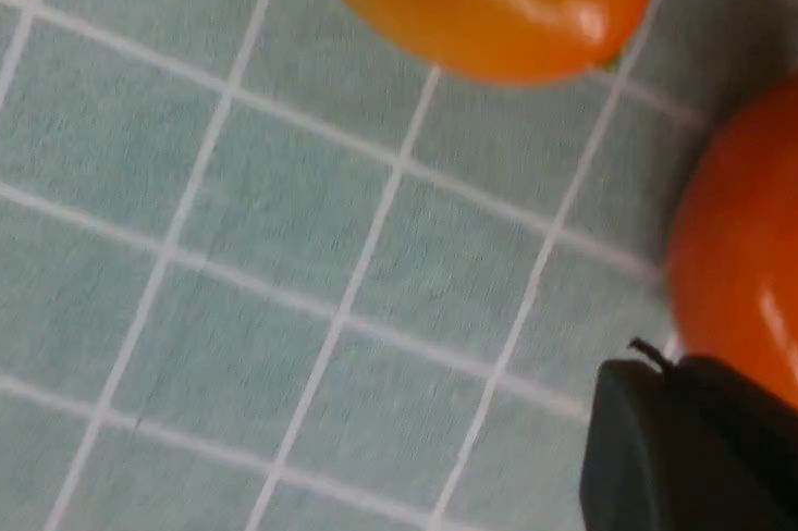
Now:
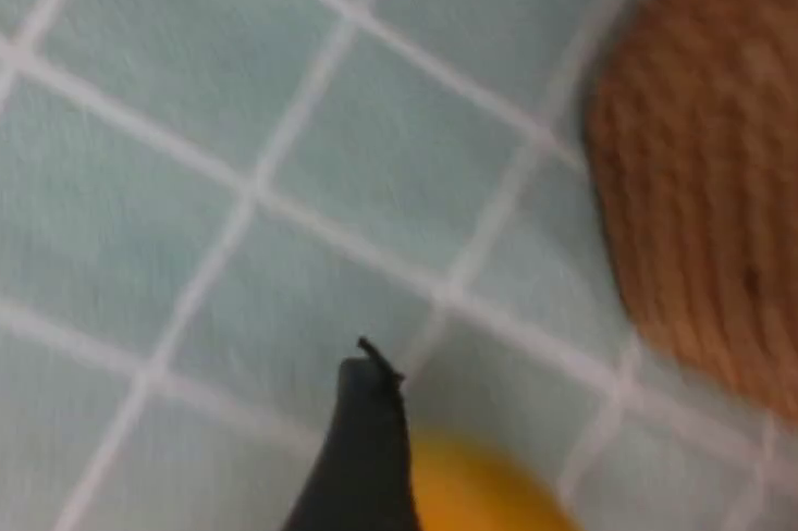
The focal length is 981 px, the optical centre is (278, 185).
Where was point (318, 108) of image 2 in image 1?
out of view
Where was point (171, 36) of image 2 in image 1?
out of view
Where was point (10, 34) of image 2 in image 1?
out of view
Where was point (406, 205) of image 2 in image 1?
out of view
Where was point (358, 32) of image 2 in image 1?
out of view
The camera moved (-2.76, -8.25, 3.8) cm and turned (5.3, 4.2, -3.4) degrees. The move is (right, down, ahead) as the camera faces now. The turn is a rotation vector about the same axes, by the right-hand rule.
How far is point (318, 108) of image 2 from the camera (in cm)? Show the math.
Same point in image 1: out of view, so can't triangulate
Depth ≈ 19.4 cm
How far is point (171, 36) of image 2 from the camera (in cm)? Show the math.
Same point in image 1: out of view, so can't triangulate
Depth ≈ 18.2 cm
